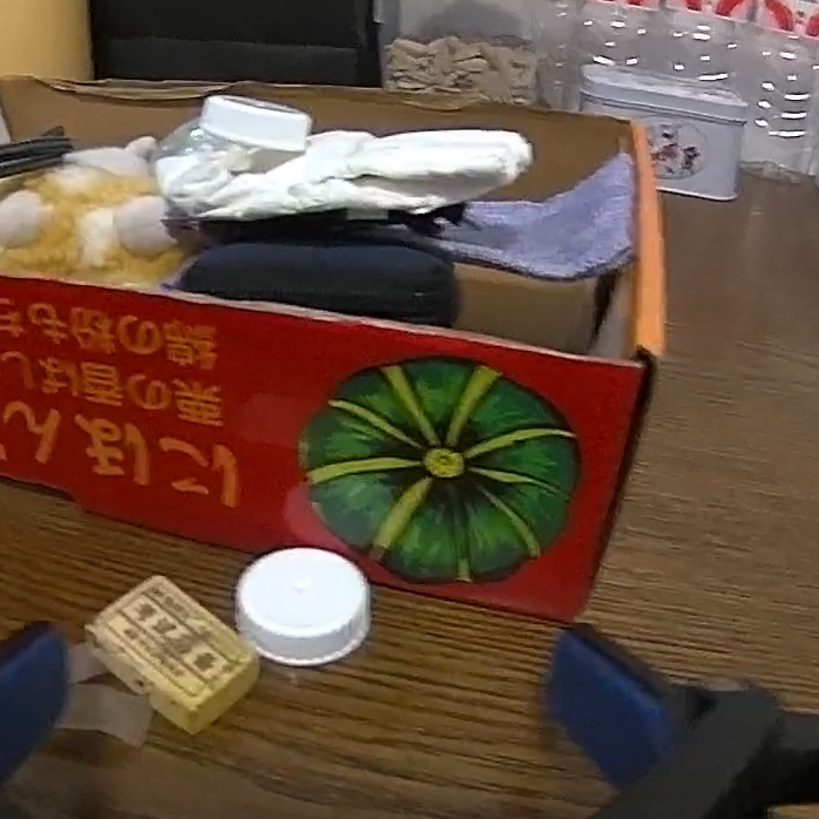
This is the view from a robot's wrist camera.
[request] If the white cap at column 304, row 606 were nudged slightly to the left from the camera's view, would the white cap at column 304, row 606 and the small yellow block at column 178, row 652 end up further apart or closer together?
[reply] Closer together.
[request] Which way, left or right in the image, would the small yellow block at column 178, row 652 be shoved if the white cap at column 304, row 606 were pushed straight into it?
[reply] Left.
